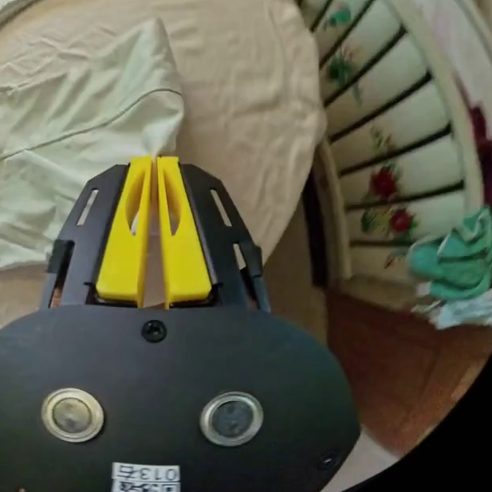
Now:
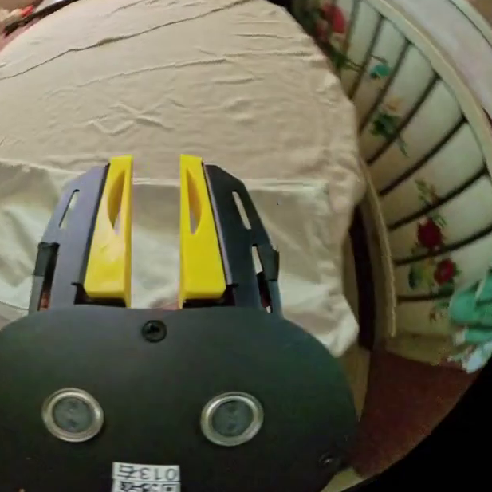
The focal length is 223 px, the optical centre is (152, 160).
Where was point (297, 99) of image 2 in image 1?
[256, 30]
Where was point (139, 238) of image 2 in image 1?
hidden
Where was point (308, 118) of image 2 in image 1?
[268, 50]
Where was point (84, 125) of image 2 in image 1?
[7, 69]
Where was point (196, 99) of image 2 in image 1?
[137, 27]
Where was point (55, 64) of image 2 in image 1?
out of view
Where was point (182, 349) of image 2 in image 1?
on the gripper
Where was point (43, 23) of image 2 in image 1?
out of view
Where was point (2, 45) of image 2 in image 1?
out of view
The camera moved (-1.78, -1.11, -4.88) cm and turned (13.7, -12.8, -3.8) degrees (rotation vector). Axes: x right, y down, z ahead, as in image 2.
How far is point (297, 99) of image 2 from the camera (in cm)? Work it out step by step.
Same point in image 1: (256, 30)
Lens distortion: too large to triangulate
Estimated depth ≈ 31.9 cm
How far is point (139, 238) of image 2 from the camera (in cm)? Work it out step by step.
Same point in image 1: hidden, so can't triangulate
Estimated depth ≈ 28.0 cm
